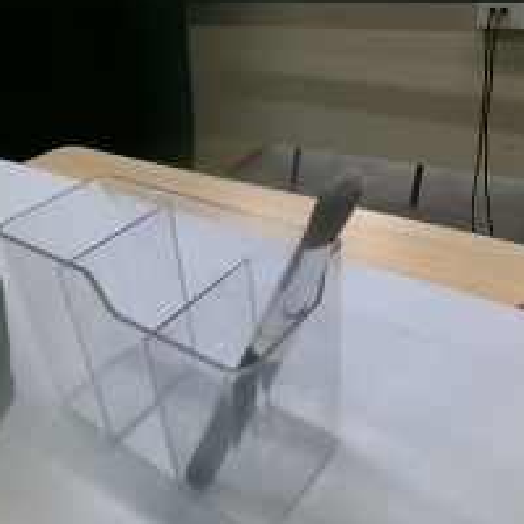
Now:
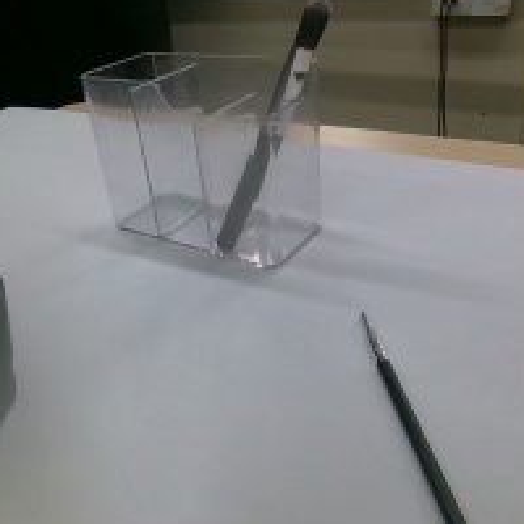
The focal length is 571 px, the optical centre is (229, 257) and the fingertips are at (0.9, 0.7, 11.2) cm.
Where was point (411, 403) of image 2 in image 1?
out of view
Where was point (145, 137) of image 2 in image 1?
[82, 330]
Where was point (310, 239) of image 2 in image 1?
[320, 472]
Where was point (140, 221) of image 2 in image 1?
[85, 405]
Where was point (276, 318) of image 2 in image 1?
out of view
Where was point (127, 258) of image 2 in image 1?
[67, 475]
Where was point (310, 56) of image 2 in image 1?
[327, 255]
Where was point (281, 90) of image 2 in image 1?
[284, 297]
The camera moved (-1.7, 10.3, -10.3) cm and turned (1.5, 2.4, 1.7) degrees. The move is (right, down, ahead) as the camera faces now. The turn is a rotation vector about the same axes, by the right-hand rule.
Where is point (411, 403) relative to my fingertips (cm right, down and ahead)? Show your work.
In image 1: out of view, so can't triangulate
Depth ≈ 22.0 cm
Right of the camera = (x - centre x) · depth / focal length = (411 - 229) · 22.0 / 571 = 7.0 cm
Down from the camera = (y - centre y) · depth / focal length = (403 - 257) · 22.0 / 571 = 5.6 cm
From the fingertips = (right, down, depth) - fingertips = (7.0, 5.6, 22.0) - (0.9, 0.7, 11.2) = (6.1, 4.9, 10.8) cm
If I closed now, would that point be between the fingertips? no
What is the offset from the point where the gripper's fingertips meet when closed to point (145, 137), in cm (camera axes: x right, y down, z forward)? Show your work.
In image 1: (82, 330)
Lens distortion: small
Corrected for the turn = (82, 330) rotated by (-1.5, -2.4, -1.7) degrees = (58, 351)
Parallax in y = 351 - 137 = 214 px
Pixels from centre = 351 - 257 = 94 px
Depth = (focal length · move down - pixels from centre · move ahead) / parallax = (571 · 10.3 - 94 · (-10.3)) / 214 = (5881.3 - (-968.2)) / 214 = 6849.5 / 214 = 32.0 cm
Right of the camera = (x - centre x) · depth / focal length = (145 - 229) · 32.0 / 571 = -4.7 cm
Down from the camera = (y - centre y) · depth / focal length = (137 - 257) · 32.0 / 571 = -6.7 cm
From the fingertips = (right, down, depth) - fingertips = (-4.7, -6.7, 32.0) - (0.9, 0.7, 11.2) = (-5.6, -7.4, 20.8) cm
If I closed now, would that point be between the fingertips? no
